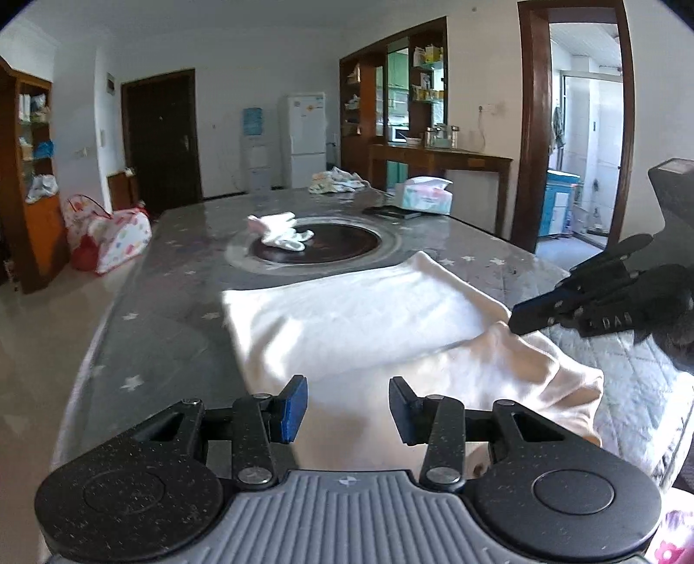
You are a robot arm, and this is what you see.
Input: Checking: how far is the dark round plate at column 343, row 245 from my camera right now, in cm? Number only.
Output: 55.4
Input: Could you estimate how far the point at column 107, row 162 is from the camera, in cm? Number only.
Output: 264.2
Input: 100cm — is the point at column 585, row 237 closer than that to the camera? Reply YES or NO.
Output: NO
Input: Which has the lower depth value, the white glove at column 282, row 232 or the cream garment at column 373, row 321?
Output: cream garment
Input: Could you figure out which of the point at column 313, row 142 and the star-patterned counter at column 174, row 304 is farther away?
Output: point at column 313, row 142
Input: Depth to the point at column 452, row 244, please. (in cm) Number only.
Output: 55.6
